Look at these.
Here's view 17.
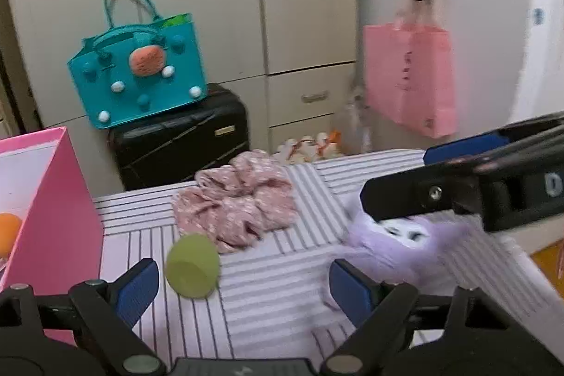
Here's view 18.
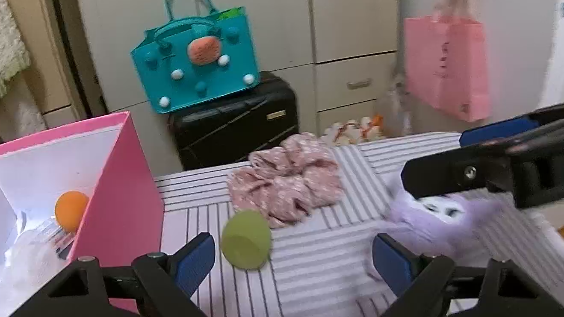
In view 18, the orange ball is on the left.
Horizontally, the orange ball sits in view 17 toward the left.
